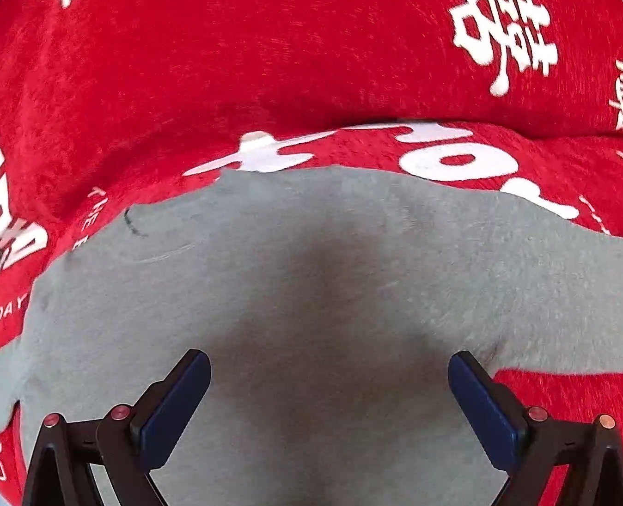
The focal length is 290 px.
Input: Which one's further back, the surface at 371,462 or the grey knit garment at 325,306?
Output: the grey knit garment at 325,306
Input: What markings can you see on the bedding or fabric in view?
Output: White characters and lettering
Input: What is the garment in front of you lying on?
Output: It is lying on a red fabric.
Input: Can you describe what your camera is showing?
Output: A grey long-sleeved top is spread out on fuzzy red fabric with white lettering, with two dark gripper fingers in the foreground.
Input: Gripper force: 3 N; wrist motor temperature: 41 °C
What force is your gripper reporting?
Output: My gripper is reporting a force of 3 N.
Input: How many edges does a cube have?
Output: A cube has 12 edges.
